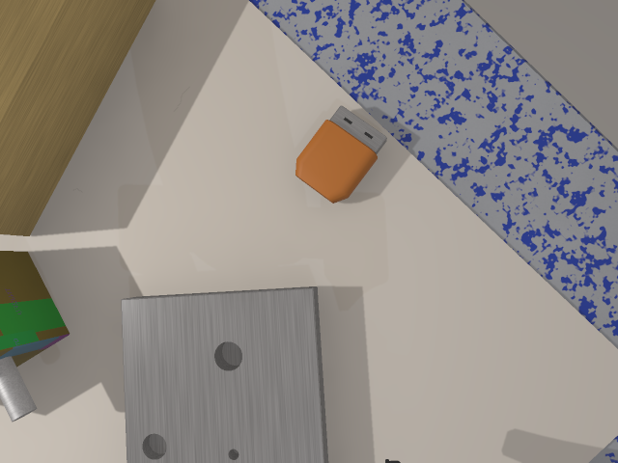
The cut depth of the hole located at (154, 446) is 7 millimeters.
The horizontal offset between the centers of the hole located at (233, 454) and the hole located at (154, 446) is 36 millimeters.
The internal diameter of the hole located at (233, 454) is 5 millimeters.
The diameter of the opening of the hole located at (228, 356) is 13 millimeters.
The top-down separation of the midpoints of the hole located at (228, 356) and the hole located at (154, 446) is 52 millimeters.
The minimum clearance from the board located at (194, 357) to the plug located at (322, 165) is 39 millimeters.
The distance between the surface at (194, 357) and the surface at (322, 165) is 101 millimeters.
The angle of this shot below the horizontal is 82°.
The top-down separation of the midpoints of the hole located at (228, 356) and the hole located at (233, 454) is 42 millimeters.
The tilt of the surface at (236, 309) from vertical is 90°.
